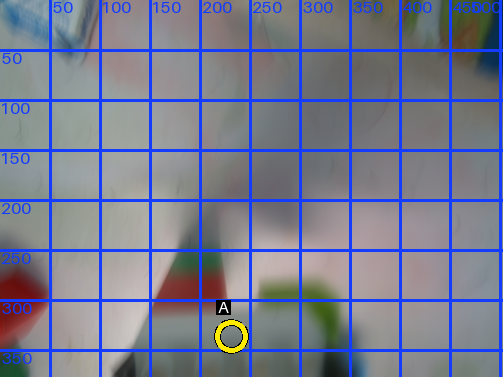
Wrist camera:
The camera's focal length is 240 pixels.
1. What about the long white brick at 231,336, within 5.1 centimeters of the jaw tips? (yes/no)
Yes
